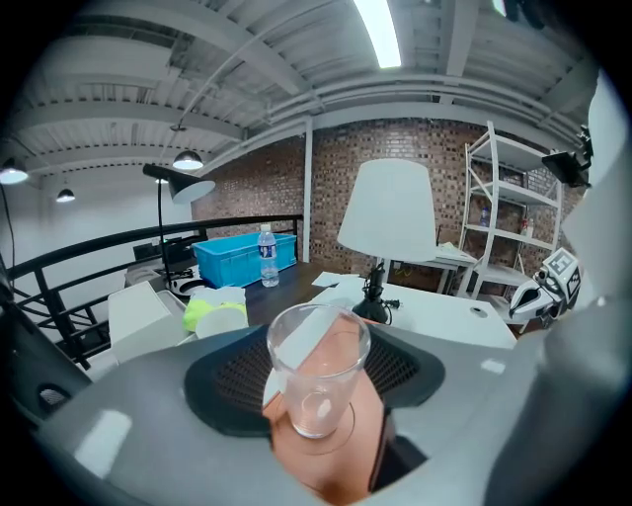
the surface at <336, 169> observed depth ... 206.3 centimeters
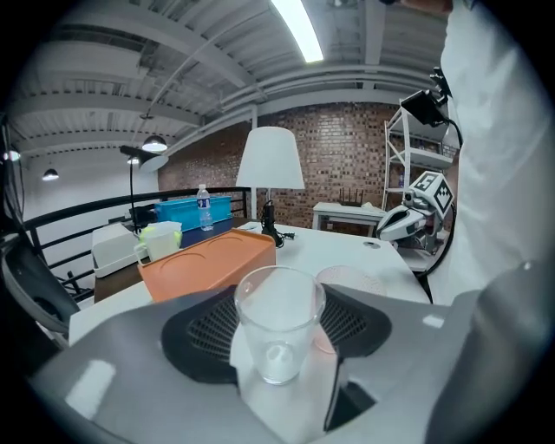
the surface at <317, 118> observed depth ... 176.5 centimeters
